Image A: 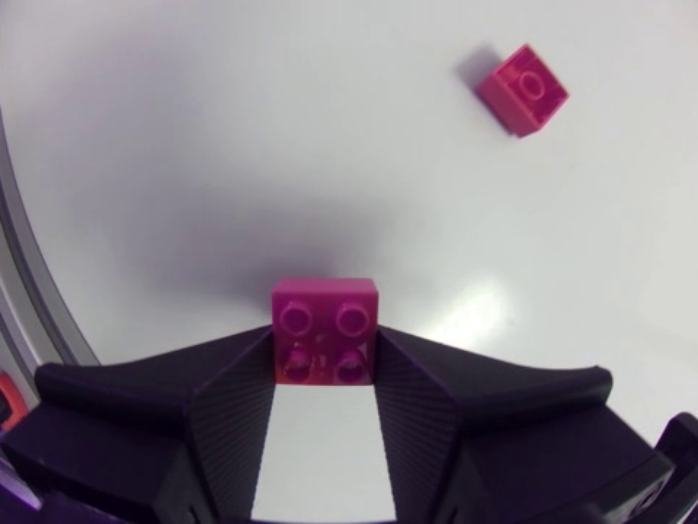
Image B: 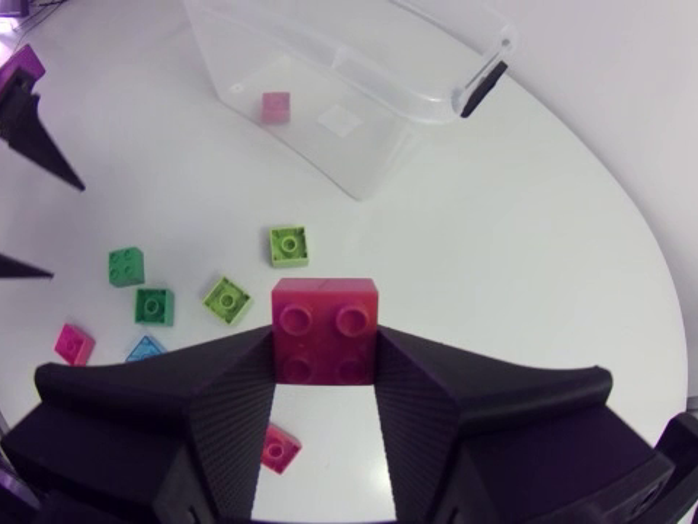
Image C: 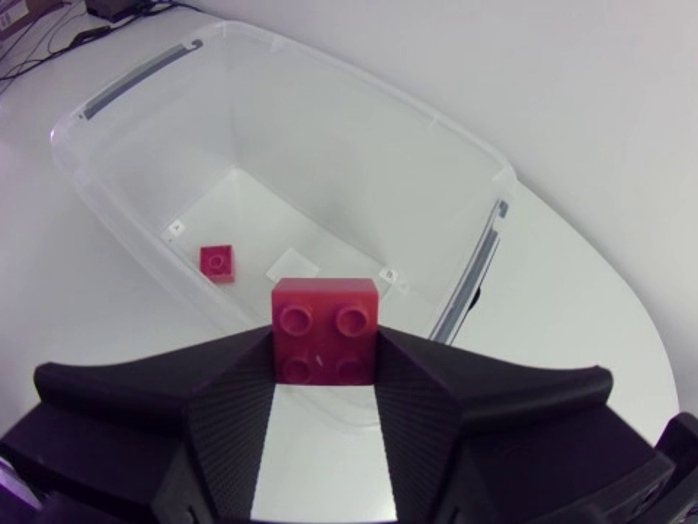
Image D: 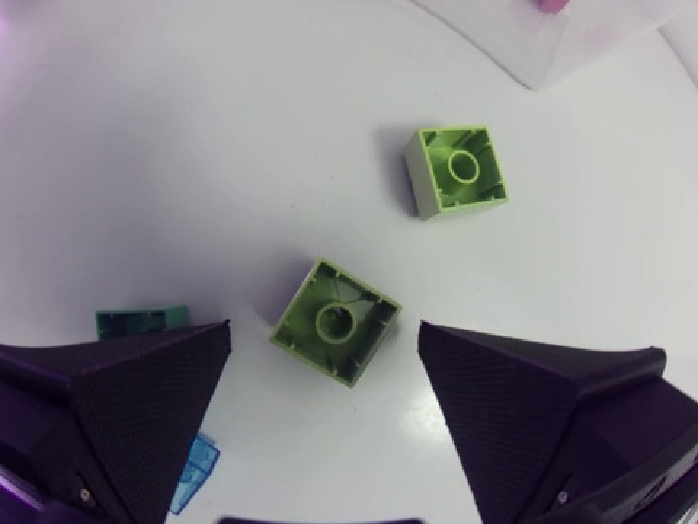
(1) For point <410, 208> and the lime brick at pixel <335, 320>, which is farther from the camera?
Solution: point <410, 208>
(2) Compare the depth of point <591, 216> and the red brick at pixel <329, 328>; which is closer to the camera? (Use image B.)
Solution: red brick at pixel <329, 328>
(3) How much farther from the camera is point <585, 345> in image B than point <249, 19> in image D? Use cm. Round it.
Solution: 20
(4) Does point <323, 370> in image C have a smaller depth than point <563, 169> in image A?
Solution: Yes
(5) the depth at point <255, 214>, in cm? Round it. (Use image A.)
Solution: 14
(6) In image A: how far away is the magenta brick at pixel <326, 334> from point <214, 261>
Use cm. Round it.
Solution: 7
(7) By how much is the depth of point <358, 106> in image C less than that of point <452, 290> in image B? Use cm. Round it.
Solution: 9
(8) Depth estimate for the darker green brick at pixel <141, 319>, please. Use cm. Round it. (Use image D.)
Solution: 10
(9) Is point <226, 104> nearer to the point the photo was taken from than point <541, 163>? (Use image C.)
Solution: Yes
